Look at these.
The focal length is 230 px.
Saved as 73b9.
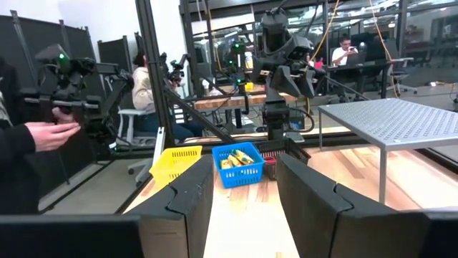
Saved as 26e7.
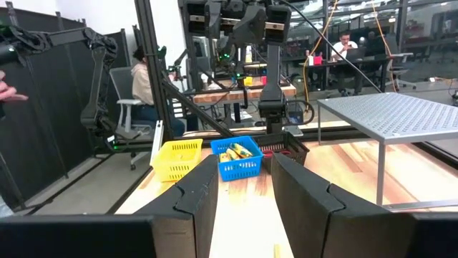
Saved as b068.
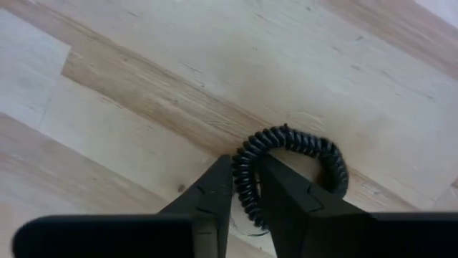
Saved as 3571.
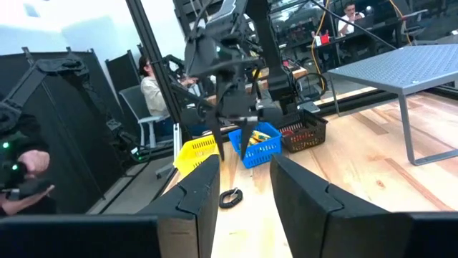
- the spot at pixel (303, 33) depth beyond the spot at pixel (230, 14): 11.3 feet
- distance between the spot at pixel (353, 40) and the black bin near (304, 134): 12.4 feet
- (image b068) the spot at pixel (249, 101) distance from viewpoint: 0.4 feet
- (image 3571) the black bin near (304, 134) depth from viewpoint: 1.8 feet
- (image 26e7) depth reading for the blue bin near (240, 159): 1.8 feet
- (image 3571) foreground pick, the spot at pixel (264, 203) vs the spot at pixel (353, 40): the spot at pixel (264, 203)
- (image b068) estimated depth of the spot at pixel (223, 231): 0.2 feet
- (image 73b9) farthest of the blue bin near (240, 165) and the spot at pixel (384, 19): the spot at pixel (384, 19)
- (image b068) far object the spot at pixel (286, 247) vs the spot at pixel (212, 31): the spot at pixel (212, 31)
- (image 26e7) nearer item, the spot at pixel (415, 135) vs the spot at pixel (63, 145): the spot at pixel (415, 135)
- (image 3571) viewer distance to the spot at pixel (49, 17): 9.0 feet
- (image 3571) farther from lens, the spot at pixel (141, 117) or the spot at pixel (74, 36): the spot at pixel (74, 36)
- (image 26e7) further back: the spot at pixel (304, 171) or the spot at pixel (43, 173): the spot at pixel (43, 173)
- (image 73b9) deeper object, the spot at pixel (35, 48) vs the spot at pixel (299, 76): the spot at pixel (35, 48)
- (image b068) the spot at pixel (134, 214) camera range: 0.4 feet
